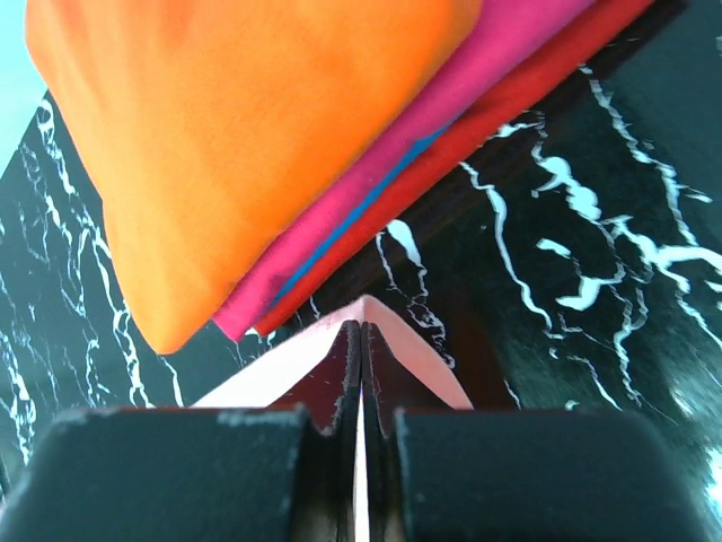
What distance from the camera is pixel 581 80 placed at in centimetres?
16.0

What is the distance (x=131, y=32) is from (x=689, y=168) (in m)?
0.188

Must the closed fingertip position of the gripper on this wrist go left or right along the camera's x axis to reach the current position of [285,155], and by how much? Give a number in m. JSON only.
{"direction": "left", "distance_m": 0.022}

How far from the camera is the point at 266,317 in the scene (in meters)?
0.222

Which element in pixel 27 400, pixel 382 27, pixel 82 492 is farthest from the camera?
pixel 27 400

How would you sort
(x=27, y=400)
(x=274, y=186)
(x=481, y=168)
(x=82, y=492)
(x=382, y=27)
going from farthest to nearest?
(x=27, y=400) > (x=481, y=168) > (x=274, y=186) > (x=382, y=27) > (x=82, y=492)

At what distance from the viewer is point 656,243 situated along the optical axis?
15.2 centimetres

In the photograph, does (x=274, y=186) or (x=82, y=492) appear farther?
(x=274, y=186)

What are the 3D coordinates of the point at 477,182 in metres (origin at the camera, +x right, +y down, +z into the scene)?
(0.046, -0.039, 0.182)

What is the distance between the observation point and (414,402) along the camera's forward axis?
8.3 cm

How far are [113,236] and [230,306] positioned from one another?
6.6 cm

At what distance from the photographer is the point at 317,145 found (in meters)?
0.128

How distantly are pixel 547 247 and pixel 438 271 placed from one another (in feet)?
0.152

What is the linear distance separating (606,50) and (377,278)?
12.7cm

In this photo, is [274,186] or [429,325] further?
[429,325]

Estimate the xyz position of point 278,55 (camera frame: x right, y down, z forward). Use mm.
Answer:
(-24, -59, 118)

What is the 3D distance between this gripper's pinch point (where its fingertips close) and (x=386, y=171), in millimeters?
58

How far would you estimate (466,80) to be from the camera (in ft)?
0.435

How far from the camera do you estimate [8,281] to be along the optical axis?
425 mm

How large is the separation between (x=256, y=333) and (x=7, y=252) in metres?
0.334

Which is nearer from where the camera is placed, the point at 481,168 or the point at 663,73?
the point at 663,73

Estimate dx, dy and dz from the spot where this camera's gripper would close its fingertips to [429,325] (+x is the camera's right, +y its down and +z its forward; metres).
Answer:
(0.030, 0.003, 0.049)

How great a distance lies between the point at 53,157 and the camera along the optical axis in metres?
0.363

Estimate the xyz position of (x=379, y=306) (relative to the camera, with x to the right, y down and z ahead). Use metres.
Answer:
(0.006, 0.014, 0.202)

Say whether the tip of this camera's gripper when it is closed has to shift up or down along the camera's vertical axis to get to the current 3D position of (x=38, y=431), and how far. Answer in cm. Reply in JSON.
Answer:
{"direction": "down", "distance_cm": 12.8}

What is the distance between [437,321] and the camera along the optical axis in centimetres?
19.6

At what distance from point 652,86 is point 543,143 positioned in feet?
0.126
